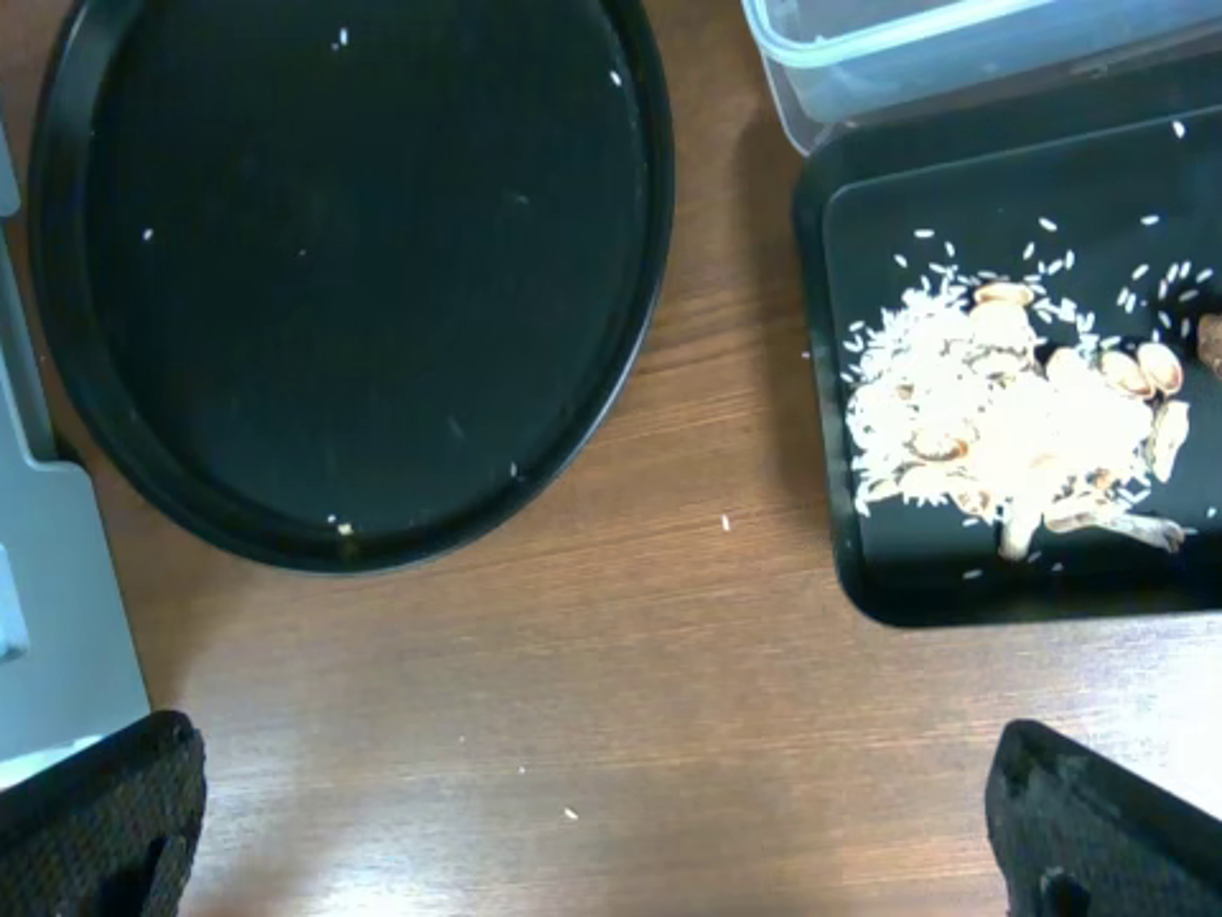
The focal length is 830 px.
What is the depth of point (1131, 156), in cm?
31.0
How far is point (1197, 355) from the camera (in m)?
0.300
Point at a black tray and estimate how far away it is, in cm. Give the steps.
Position in the image: (1070, 154)
Endpoints: (1101, 80), (1132, 611)
Apparent size = sqrt((1132 - 1101)^2 + (611 - 80)^2) = 532 px
Real size: about 19.8 cm
Depth = focal length * real size / apparent size = 830 * 19.8 / 532 = 30.9 cm
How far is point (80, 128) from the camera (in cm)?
45.3
